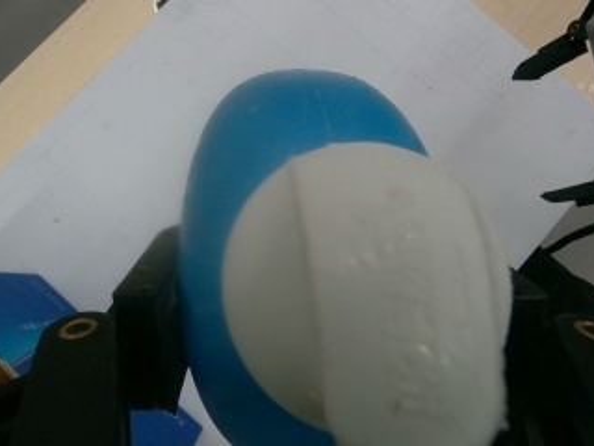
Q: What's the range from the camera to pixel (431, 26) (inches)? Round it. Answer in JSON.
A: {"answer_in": 19}
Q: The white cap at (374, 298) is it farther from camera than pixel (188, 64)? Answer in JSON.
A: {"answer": false}
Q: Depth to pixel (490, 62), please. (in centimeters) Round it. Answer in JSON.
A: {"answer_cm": 48}
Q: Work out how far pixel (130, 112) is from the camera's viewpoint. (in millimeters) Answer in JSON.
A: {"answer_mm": 451}
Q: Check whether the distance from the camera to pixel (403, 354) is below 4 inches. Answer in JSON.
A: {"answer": true}
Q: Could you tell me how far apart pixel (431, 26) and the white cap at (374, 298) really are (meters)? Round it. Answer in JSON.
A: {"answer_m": 0.51}
